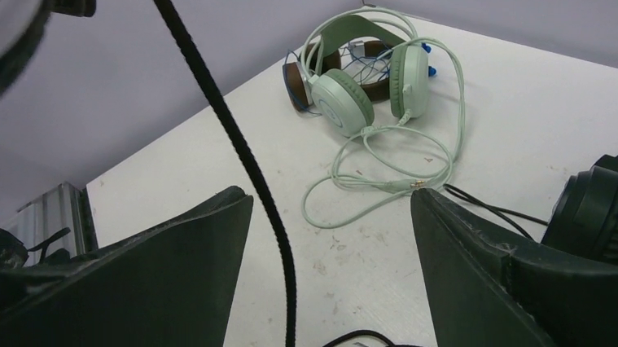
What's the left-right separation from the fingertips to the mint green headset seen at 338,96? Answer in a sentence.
The left-right offset of the mint green headset seen at 338,96 with respect to the end effector is 0.5 cm right.
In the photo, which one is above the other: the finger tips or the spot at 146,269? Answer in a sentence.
The finger tips appear above the spot at 146,269 in the photo.
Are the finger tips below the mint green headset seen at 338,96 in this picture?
Yes.
